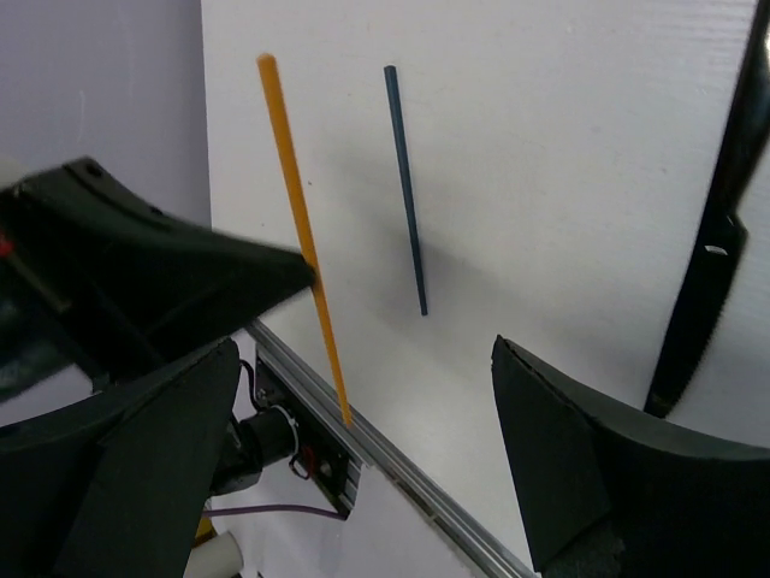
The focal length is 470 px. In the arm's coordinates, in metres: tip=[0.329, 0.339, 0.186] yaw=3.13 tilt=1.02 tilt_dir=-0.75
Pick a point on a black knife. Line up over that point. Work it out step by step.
Black knife: pixel (720, 240)
Where the gripper would land: (613, 274)
Error right in the picture: about 0.047 m
Error up in the picture: about 0.025 m
Picture right, in the arm's axes = (cos(yaw), sin(yaw)) = (cos(3.13), sin(3.13)) = (-1.000, 0.012)
Picture up, in the arm's axes = (-sin(yaw), cos(yaw)) = (-0.012, -1.000)
Move = error right * picture right + error up * picture up = 0.047 * (-1.000, 0.012) + 0.025 * (-0.012, -1.000) = (-0.047, -0.024) m
Goal = tip + move = (0.329, 0.339) + (-0.047, -0.024) = (0.282, 0.315) m
Distance to move = sqrt((-0.047)^2 + (-0.024)^2) = 0.053 m
Already lined up (within 0.02 m)? 0.053 >= 0.02, so no
